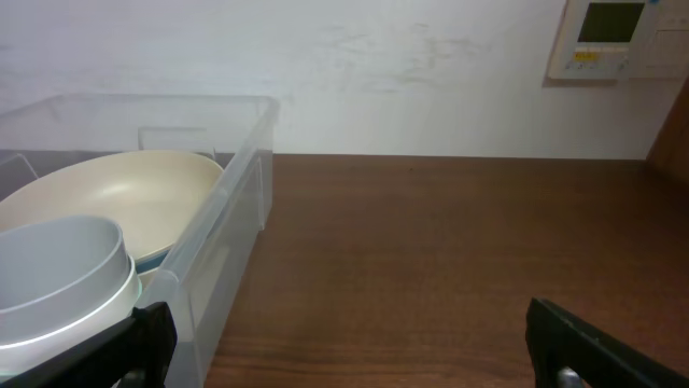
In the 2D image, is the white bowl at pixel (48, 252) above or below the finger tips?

In the 2D image, the white bowl at pixel (48, 252) is above the finger tips.

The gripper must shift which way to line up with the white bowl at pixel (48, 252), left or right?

Hmm, left.

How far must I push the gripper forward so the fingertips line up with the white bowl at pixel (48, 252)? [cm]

10.0 centimetres from the fingertips.

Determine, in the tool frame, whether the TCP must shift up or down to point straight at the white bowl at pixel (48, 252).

Move the gripper down.

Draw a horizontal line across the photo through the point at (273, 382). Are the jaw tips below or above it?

The jaw tips appear above the point at (273, 382) in the photo.

